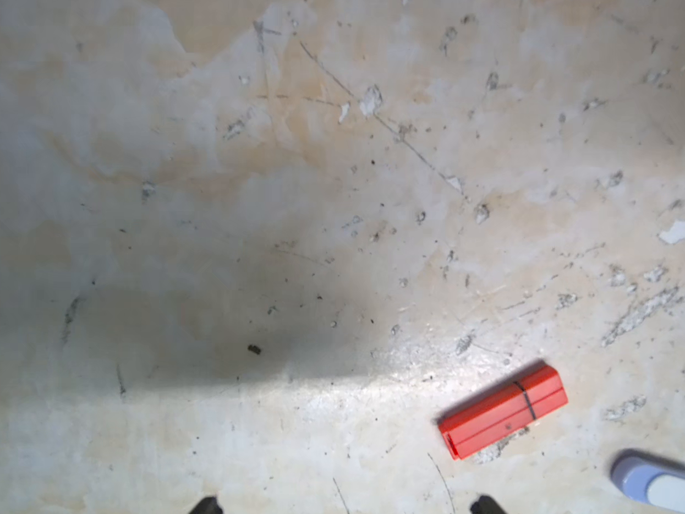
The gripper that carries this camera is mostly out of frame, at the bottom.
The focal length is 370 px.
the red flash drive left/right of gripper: Right.
